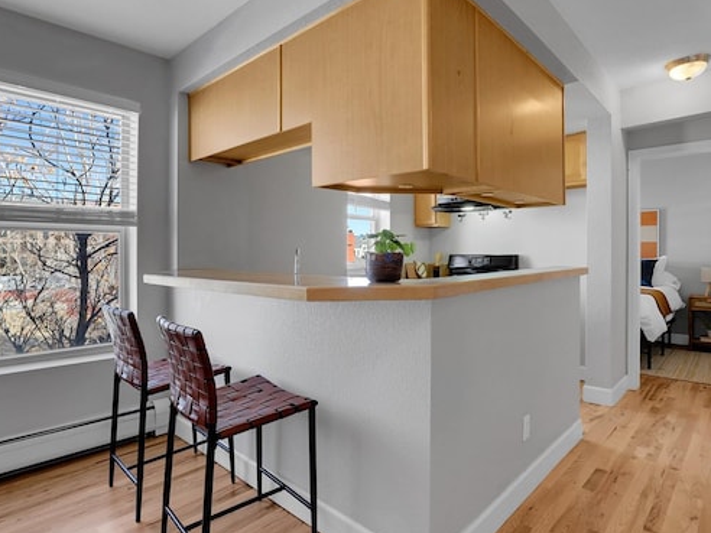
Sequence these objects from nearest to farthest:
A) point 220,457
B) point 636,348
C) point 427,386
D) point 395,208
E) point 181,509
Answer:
point 427,386 < point 181,509 < point 220,457 < point 636,348 < point 395,208

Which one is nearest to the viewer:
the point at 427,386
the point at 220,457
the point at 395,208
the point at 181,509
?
the point at 427,386

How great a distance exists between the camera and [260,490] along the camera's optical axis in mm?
2145

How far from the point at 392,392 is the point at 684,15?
111 inches

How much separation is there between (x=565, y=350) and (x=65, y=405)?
10.0 feet

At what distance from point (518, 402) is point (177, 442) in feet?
7.09

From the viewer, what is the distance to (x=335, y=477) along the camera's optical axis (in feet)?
6.30

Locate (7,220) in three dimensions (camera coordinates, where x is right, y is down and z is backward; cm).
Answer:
(-193, -26, -239)

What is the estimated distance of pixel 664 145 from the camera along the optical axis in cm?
402

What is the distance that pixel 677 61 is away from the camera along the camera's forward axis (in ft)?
11.0

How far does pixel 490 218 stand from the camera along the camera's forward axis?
520 centimetres

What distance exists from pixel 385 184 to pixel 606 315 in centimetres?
259

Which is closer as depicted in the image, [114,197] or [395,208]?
[114,197]

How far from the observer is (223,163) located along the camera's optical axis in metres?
3.10

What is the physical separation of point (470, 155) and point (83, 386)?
2585 millimetres

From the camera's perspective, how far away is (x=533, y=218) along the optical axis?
4849 mm

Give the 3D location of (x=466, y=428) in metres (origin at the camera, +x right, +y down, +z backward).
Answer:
(0.44, 0.65, -1.83)

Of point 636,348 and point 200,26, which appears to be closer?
point 200,26

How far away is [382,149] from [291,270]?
6.39 feet

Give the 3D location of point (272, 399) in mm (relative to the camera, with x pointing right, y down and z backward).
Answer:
(-356, 564, -1887)

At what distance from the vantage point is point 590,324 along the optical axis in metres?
3.81

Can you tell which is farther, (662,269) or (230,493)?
(662,269)

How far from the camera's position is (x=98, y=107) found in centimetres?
273
